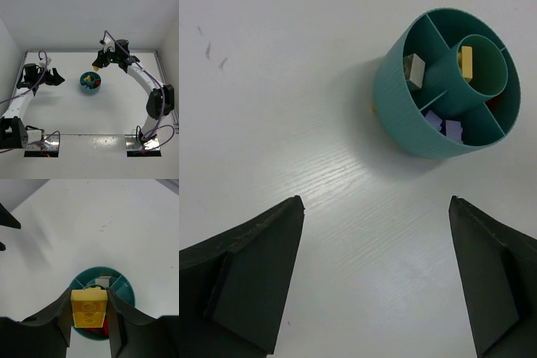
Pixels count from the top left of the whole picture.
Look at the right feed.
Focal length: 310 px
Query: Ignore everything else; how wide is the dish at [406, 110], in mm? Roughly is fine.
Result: 163 mm.
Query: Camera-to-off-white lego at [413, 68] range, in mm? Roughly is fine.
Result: 317 mm.
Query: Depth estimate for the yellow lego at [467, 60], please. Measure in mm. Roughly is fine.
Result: 285 mm.
